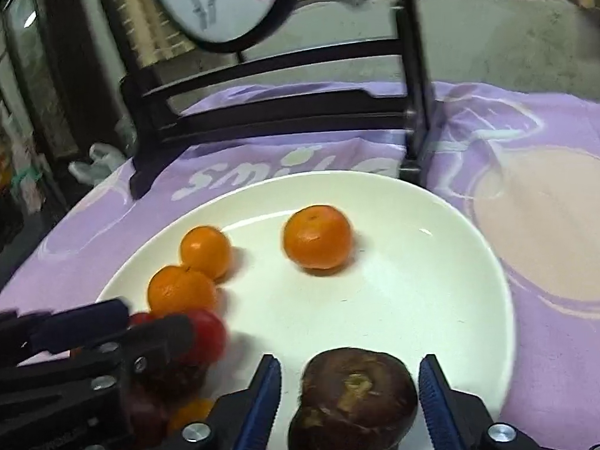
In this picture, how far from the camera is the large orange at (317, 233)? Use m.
0.207 meters.
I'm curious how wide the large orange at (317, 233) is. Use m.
0.042 meters.
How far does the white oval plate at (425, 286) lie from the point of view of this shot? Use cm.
19.7 centimeters.
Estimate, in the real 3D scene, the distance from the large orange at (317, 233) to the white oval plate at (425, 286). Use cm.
6.8 centimeters.
